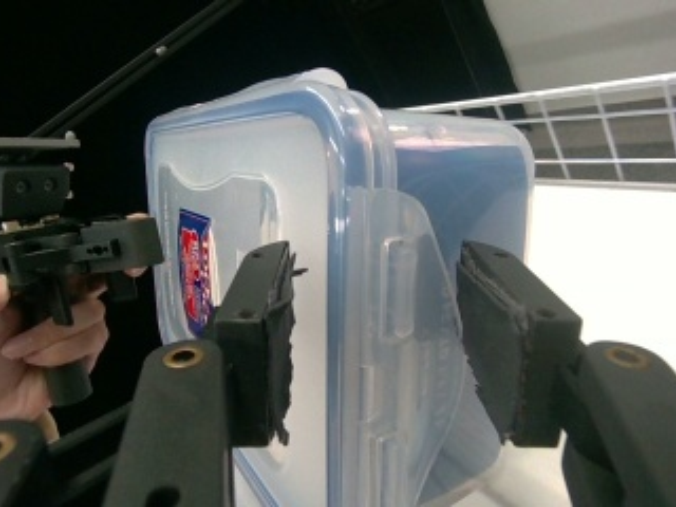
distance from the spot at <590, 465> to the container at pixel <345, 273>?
4.9 centimetres
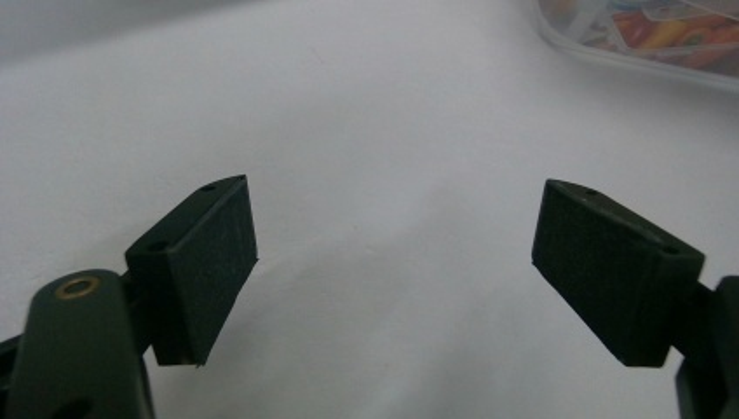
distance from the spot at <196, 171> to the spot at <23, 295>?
6.0 centimetres
